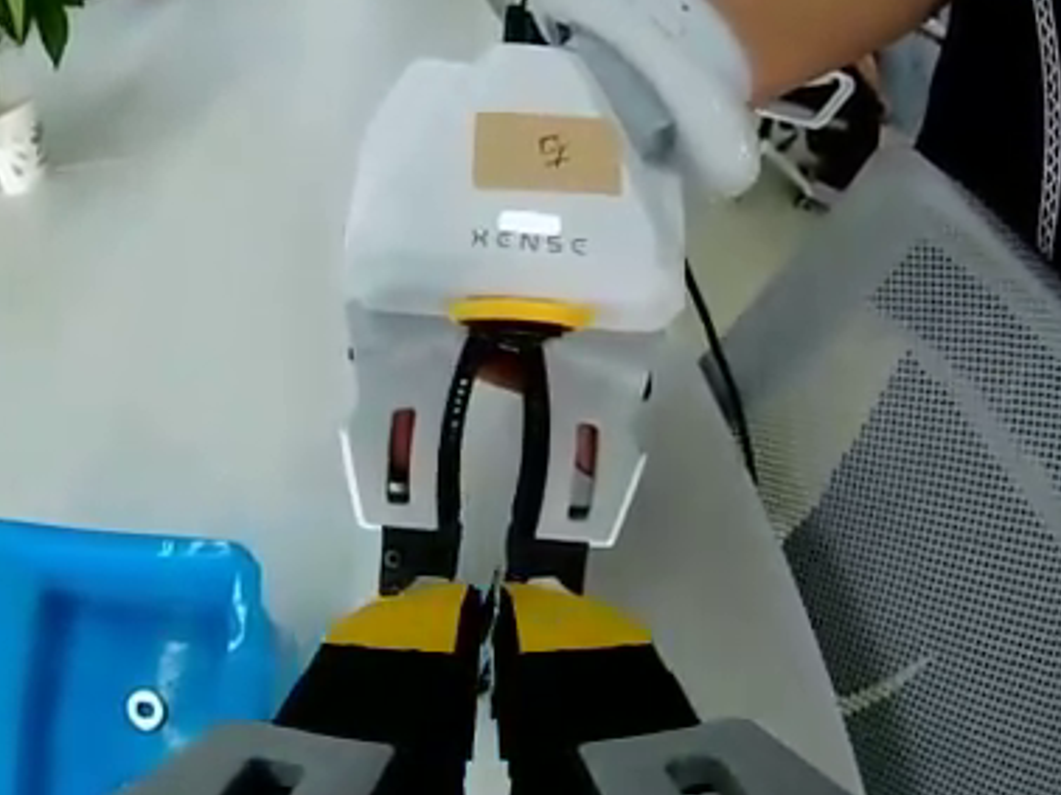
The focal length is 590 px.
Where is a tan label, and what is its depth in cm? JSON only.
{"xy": [548, 153], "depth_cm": 10.0}
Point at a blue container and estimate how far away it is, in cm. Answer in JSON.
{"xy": [94, 650], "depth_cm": 16.5}
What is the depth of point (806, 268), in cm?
27.3
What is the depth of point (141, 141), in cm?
47.9
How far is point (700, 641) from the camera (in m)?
0.20
